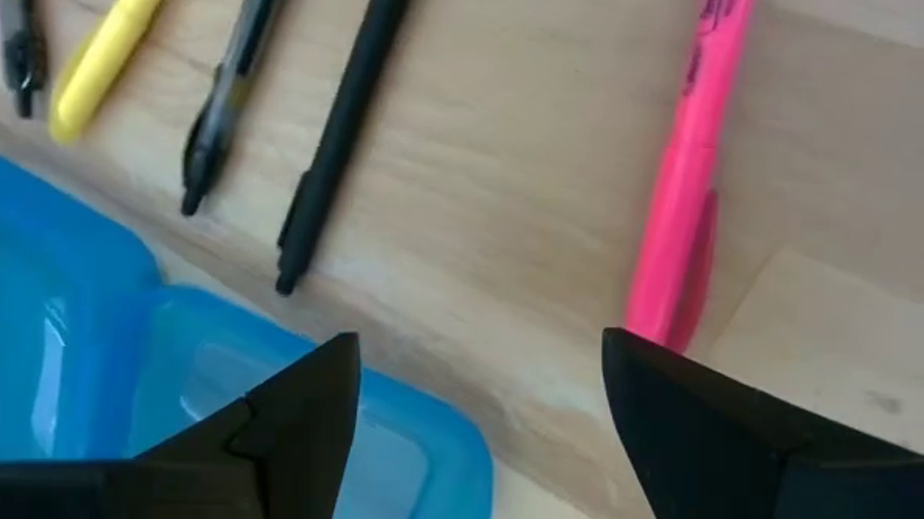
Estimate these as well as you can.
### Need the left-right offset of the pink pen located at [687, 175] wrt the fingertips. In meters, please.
0.051 to the right

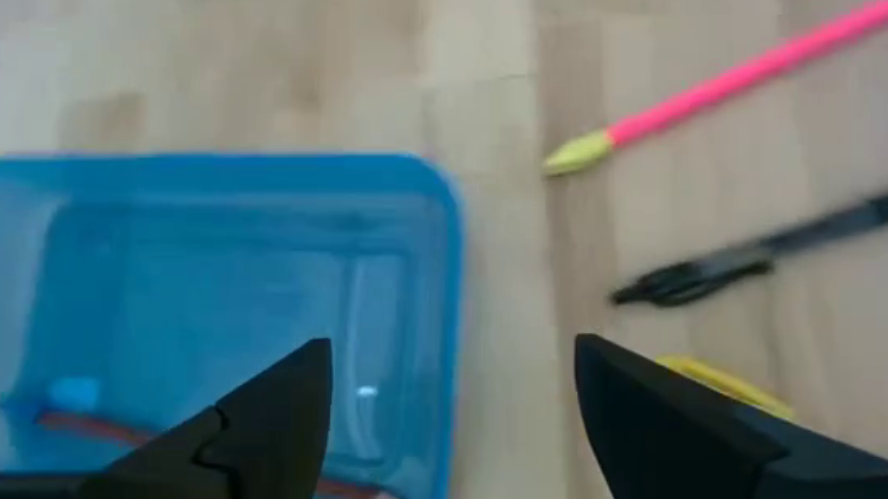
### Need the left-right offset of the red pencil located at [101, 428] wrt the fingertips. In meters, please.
0.137 to the left

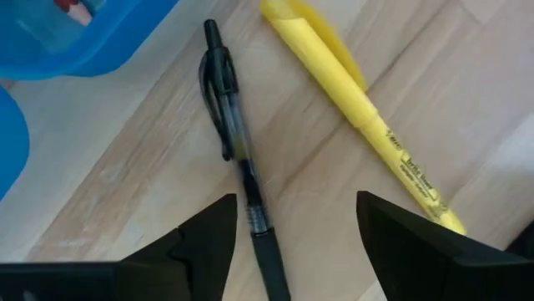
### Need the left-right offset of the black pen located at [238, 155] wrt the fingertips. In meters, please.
0.023 to the left

